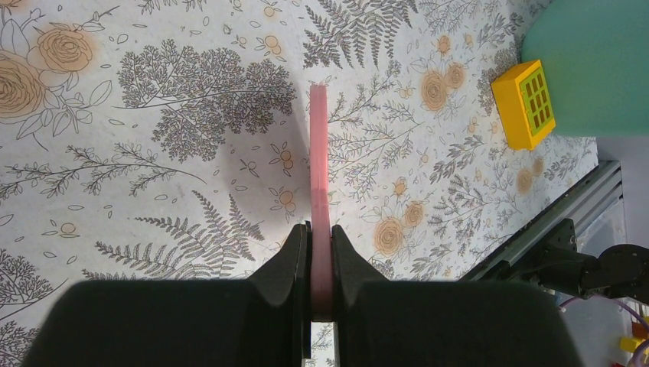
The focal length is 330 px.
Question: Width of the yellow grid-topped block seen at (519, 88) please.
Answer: Approx. 2.8 inches

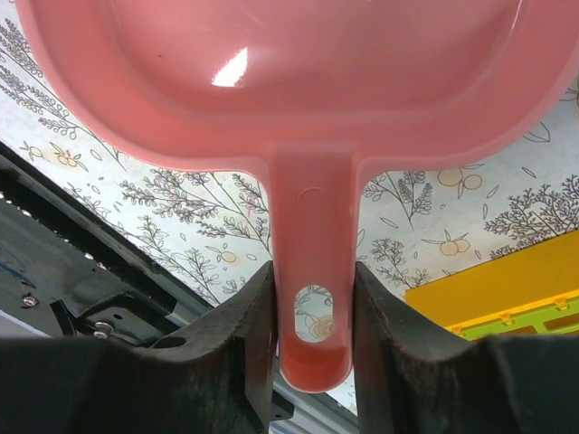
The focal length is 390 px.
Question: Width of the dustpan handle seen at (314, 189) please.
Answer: Approx. 1.0 inches

